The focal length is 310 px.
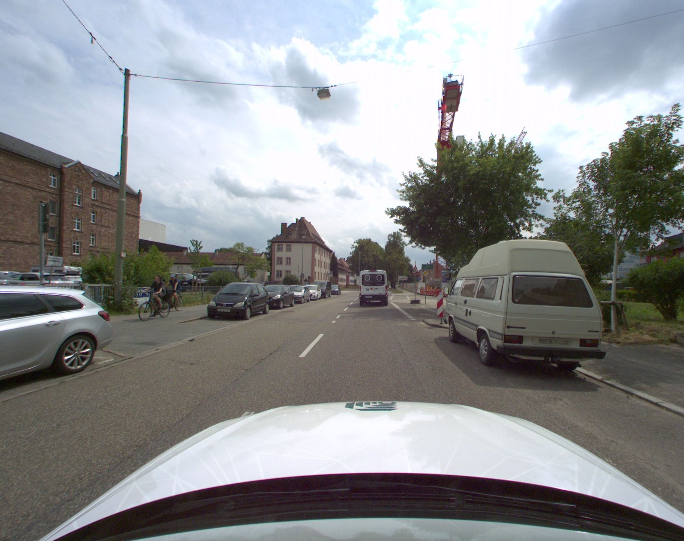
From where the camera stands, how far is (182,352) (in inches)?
291

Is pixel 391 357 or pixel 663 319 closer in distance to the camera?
pixel 391 357

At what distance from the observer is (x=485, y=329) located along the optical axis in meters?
5.83

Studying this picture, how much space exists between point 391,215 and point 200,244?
14.9 m

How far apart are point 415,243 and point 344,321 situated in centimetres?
1022

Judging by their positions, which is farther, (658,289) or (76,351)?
(658,289)

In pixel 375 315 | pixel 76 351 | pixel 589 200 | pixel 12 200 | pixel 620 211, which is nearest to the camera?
pixel 76 351

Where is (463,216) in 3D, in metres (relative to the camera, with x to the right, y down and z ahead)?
(6.97, -3.01, 17.47)

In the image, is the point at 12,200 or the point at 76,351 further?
the point at 12,200

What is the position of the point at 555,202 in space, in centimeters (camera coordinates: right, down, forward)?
(675, -213, 947)

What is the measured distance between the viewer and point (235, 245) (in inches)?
1263

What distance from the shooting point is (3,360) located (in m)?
4.71

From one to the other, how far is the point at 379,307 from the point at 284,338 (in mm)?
11691

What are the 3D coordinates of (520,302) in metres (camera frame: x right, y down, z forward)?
(2.80, 0.50, 4.68)

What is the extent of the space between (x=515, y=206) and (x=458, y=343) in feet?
38.1

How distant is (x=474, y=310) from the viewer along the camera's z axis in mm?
6501

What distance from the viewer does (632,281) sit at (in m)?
11.3

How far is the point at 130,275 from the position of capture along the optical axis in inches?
680

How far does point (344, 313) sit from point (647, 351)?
12.2m

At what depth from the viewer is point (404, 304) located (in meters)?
23.7

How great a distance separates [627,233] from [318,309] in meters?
14.9

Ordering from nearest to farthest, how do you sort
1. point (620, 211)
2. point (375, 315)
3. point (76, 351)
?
point (76, 351) < point (620, 211) < point (375, 315)

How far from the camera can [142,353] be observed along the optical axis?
7.43 m
